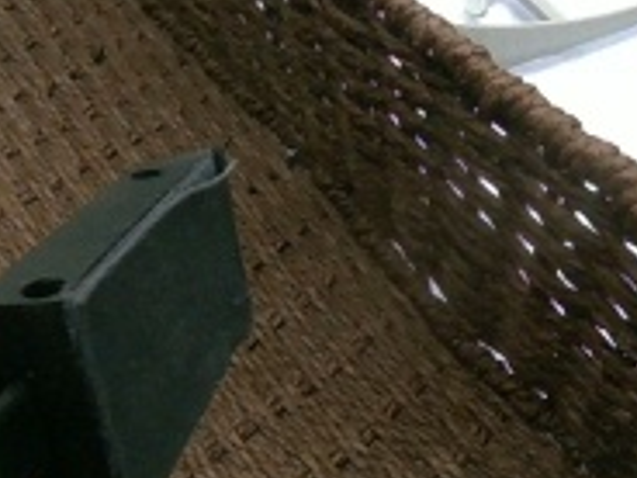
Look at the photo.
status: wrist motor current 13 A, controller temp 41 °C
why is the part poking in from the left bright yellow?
It isn't yellow, it's a dark, nearly black grey-green.
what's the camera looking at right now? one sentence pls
A close-up of a brown woven basket-like surface with a raised side and thick rim, with a dark gripper finger at the left and a bright white area at the top right.
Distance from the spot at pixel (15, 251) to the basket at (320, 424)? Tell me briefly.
Close to 12.8 centimeters.
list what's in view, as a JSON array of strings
["brown woven basket", "dark gripper finger", "pale grey curved object", "white background"]
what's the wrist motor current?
The wrist motor current is 13 A.
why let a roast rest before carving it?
Resting lets the juices settle back into the meat, so less runs out when you cut it.
